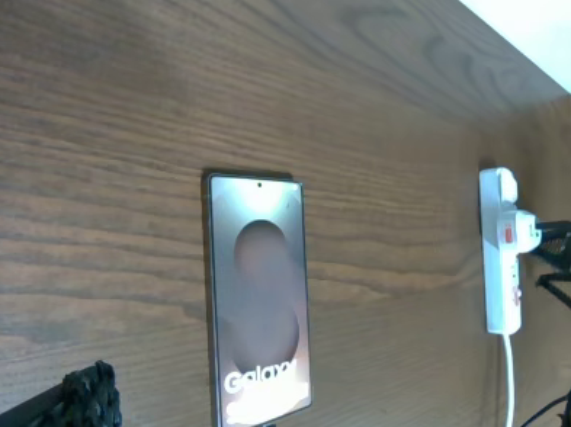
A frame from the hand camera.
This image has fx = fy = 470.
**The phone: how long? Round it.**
16 cm

